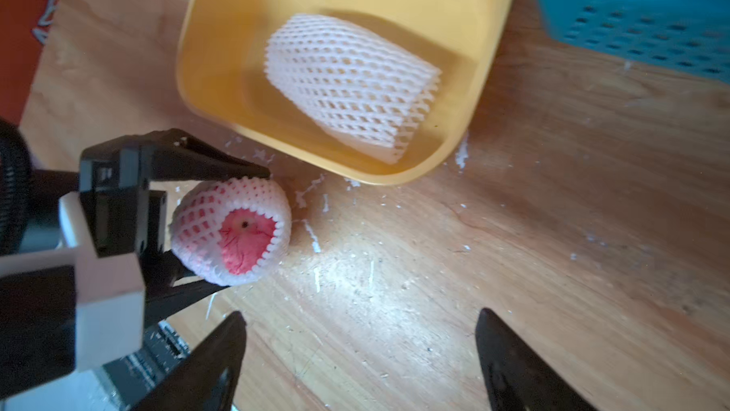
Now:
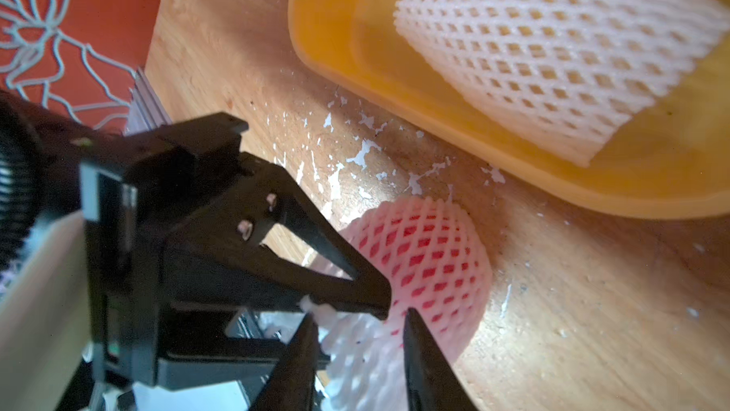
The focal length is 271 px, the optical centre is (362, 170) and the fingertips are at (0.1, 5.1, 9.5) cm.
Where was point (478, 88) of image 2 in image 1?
[323, 120]
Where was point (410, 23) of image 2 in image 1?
[277, 77]
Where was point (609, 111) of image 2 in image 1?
[388, 126]
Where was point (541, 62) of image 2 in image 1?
[349, 100]
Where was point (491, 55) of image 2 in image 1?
[323, 97]
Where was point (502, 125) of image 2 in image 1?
[346, 144]
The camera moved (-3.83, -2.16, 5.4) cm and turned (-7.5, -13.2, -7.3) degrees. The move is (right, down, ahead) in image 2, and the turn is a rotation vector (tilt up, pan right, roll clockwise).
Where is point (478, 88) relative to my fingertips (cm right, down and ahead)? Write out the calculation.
Match in image 1: (323, 120)
Lens distortion: small
Without the rotation = (323, 120) rotated by (7.5, 13.2, 7.3) degrees = (395, 82)
Shift in x = 395 − 478 = -83 px
Pixels from centre = 395 − 362 = 33 px
Depth = (focal length × move right − pixels from centre × move ahead) / shift = (271 × (-3.83) − 33 × 5.4) / (-83) = (-1037.93 − 178.2) / (-83) = -1216.13 / (-83) = 14.7 cm
Right of the camera ≈ 6.3 cm
Down from the camera ≈ -4.1 cm
Offset = (right, down, depth) − fingertips = (6.3, -4.1, 14.7) − (0.1, 5.1, 9.5) = (6.2, -9.2, 5.2) cm
If I closed now, would that point be between the fingertips? no
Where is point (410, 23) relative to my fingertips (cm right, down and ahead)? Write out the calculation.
Match in image 1: (277, 77)
Lens distortion: small
Without the rotation = (277, 77) rotated by (7.5, 13.2, 7.3) degrees = (354, 33)
Shift in x = 354 − 410 = -56 px
Pixels from centre = 354 − 362 = -8 px
Depth = (focal length × move right − pixels from centre × move ahead) / shift = (271 × (-3.83) − (-8) × 5.4) / (-56) = (-1037.93 − (-43.2)) / (-56) = -994.73 / (-56) = 17.8 cm
Right of the camera ≈ 3.2 cm
Down from the camera ≈ -9.0 cm
Offset = (right, down, depth) − fingertips = (3.2, -9.0, 17.8) − (0.1, 5.1, 9.5) = (3.1, -14.1, 8.3) cm
If I closed now, would that point be between the fingertips? no
